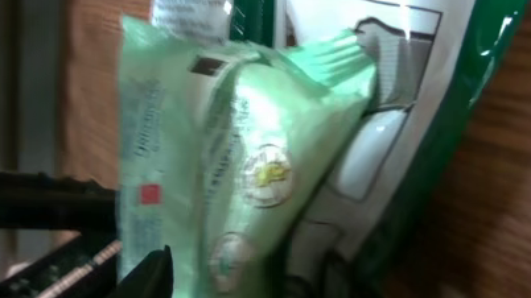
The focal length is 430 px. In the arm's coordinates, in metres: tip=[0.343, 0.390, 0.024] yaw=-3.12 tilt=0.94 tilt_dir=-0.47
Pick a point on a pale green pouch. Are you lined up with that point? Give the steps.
Pale green pouch: at (242, 110)
Spot straight below the gripper: (244, 270)
Error right in the image ≈ 0.004 m
Error up in the image ≈ 0.036 m
Image right, in the arm's axes = (cos(yaw), sin(yaw)) = (cos(-3.12), sin(-3.12)) = (-1.000, -0.022)
Image up, in the arm's axes = (-sin(yaw), cos(yaw)) = (0.022, -1.000)
Move = error right · image right + error up · image up = 0.004 · (-1.000, -0.022) + 0.036 · (0.022, -1.000) = (-0.003, -0.036) m
New position = tip + move = (0.343, 0.390) + (-0.003, -0.036) = (0.340, 0.354) m
Length of the move = √((-0.003)² + (-0.036)²) = 0.036 m
Lined up (within 0.02 m)? 0.036 ≥ 0.02, so no
